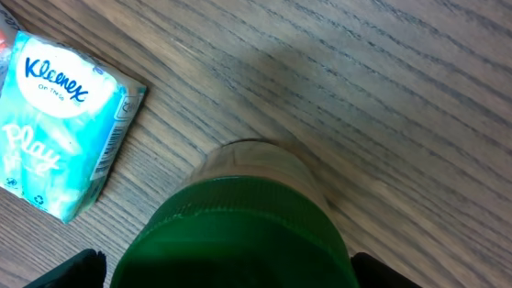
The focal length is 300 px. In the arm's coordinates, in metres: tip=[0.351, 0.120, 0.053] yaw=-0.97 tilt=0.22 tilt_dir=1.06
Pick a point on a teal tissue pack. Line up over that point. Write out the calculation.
Teal tissue pack: at (71, 100)
Where the gripper would land: (231, 267)
Offset right in the image ≈ -0.073 m
Offset up in the image ≈ 0.050 m
Image right, in the arm's axes = (cos(yaw), sin(yaw)) = (cos(-0.97), sin(-0.97)) = (0.565, -0.825)
Image up, in the arm's axes = (-sin(yaw), cos(yaw)) = (0.825, 0.565)
Move = offset right × image right + offset up × image up = -0.073 × (0.565, -0.825) + 0.050 × (0.825, 0.565) = (0.000, 0.088) m
Goal = tip + move = (0.351, 0.120) + (0.000, 0.088) = (0.351, 0.208) m
Length of the move = √(0.000² + 0.088²) = 0.088 m
Lined up before the move (within 0.02 m)? 0.088 ≥ 0.02, so no
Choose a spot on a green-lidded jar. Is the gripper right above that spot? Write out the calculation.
Green-lidded jar: at (236, 259)
Where the gripper would land: (231, 267)
Offset right in the image ≈ 0.002 m
Offset up in the image ≈ 0.018 m
Image right, in the arm's axes = (cos(yaw), sin(yaw)) = (cos(-0.97), sin(-0.97)) = (0.565, -0.825)
Image up, in the arm's axes = (-sin(yaw), cos(yaw)) = (0.825, 0.565)
Move = offset right × image right + offset up × image up = 0.002 × (0.565, -0.825) + 0.018 × (0.825, 0.565) = (0.016, 0.009) m
Goal = tip + move = (0.351, 0.120) + (0.016, 0.009) = (0.367, 0.129) m
Length of the move = √(0.016² + 0.009²) = 0.018 m
Lined up (within 0.02 m)? 0.018 < 0.02, so yes
